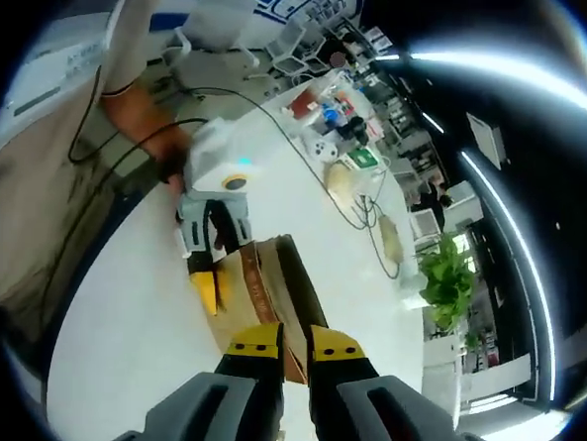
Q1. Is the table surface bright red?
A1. No, it is white.

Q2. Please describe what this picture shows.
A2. A tilted wrist-camera view shows two grippers with yellow-marked fingers at a brown, bag-like or box-like object on a white table, with a person at the left and an office-like room with chairs, a green plant and bright strip lights in the background.

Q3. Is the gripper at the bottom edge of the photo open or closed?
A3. The gripper appears to be partly open, with a gap between its two yellow-tipped fingers.

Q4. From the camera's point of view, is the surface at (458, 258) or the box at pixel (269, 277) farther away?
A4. surface at (458, 258)

